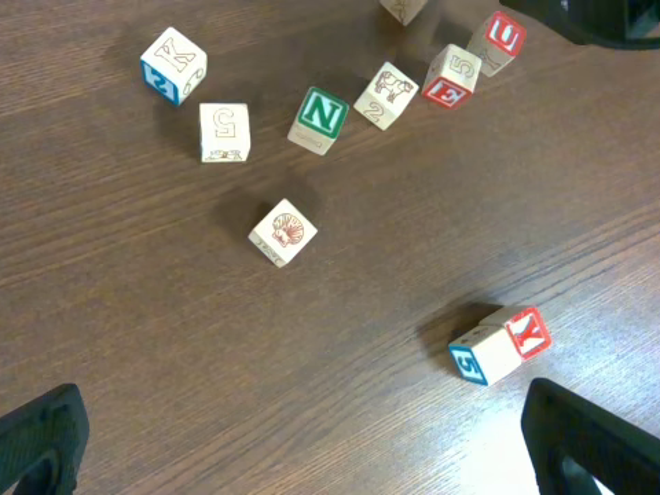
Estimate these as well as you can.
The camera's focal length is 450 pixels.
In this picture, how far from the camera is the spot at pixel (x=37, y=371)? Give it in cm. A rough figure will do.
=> 25
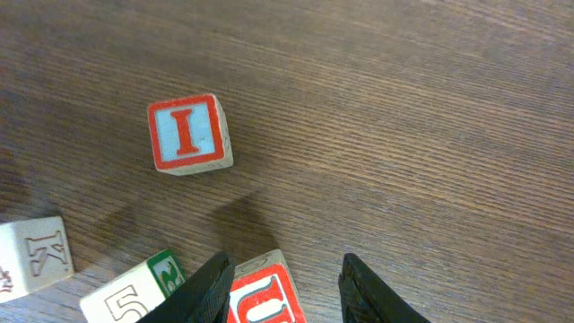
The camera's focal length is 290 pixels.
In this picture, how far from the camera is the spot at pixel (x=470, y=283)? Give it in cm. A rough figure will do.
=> 16
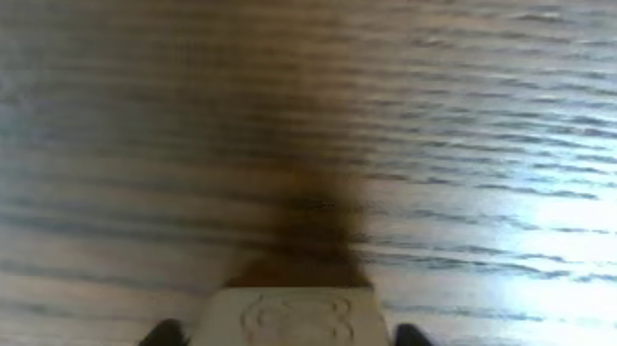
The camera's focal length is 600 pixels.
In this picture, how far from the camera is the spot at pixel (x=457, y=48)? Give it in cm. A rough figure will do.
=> 9
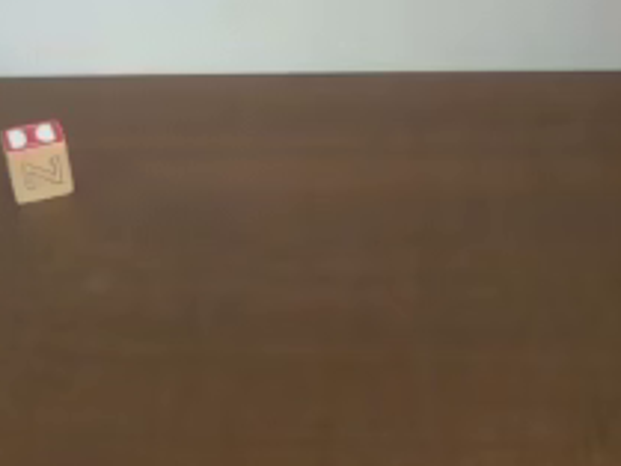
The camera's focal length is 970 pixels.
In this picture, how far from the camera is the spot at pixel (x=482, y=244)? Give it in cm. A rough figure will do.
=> 45
